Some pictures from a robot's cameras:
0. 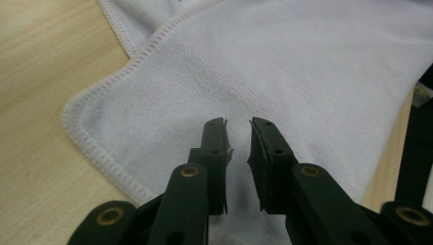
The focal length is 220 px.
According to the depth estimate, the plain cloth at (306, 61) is 6.4 inches from the camera.
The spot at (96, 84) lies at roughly 4.6 inches from the camera.
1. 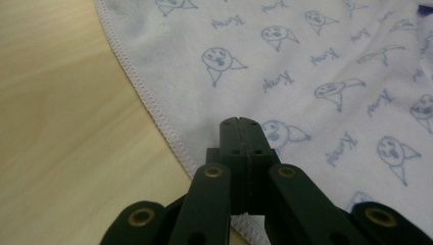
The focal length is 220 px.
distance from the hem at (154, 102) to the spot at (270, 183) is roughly 2.4 inches
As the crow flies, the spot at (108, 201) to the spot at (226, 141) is 2.2 inches.
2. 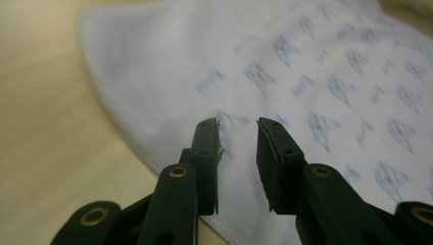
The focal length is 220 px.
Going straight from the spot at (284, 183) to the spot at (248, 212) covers 1.4 inches.
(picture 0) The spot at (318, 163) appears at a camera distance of 4.6 inches.
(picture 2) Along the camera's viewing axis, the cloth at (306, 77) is 7.3 inches out.
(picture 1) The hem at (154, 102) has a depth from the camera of 3.9 inches.
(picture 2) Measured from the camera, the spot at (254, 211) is 4.0 inches away.
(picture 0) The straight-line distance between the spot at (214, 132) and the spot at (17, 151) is 3.4 inches.
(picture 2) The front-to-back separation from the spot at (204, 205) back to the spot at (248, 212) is 1.0 inches.
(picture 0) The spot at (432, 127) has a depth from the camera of 9.9 inches.
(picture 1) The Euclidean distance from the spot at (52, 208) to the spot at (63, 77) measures 2.5 inches.
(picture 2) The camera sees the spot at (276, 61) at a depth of 7.2 inches.
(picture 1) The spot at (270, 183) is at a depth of 2.7 inches.
